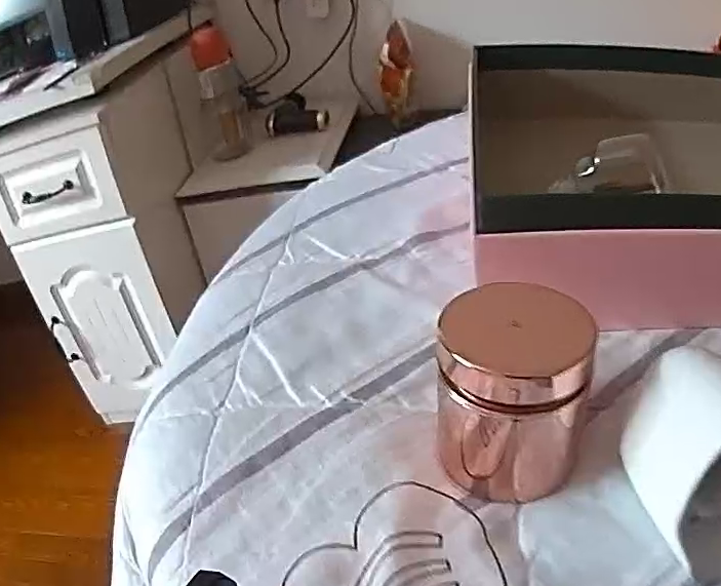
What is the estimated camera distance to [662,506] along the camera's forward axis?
0.149m

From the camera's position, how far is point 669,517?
0.472 feet

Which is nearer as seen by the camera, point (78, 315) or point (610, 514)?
point (610, 514)

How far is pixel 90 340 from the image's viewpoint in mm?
1170

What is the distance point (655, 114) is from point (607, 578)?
1.153ft

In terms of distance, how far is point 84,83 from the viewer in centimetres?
86.8

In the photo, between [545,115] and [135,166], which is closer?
[545,115]

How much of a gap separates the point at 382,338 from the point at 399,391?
3.1 cm

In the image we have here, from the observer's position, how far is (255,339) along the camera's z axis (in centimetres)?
26.3

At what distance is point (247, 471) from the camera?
205 millimetres

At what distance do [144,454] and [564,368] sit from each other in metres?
0.161

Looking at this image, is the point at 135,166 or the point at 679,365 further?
the point at 135,166

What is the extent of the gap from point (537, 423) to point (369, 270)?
14.3 cm

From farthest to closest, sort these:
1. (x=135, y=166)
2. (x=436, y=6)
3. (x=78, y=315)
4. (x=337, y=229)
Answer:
(x=436, y=6), (x=78, y=315), (x=135, y=166), (x=337, y=229)

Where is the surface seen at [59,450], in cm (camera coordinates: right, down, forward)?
(-69.3, 31.6, 128.6)

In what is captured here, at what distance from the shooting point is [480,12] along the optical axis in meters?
1.247

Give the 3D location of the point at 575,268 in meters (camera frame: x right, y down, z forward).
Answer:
(0.078, -0.010, 0.223)

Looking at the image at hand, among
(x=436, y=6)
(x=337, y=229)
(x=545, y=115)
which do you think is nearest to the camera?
(x=337, y=229)

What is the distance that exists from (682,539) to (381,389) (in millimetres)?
117

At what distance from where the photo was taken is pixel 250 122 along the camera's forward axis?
133.0cm

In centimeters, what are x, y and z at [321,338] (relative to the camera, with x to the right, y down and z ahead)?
(-1.6, 1.8, 25.5)

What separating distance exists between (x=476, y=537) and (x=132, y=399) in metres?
1.214

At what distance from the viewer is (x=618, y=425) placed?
0.638 feet
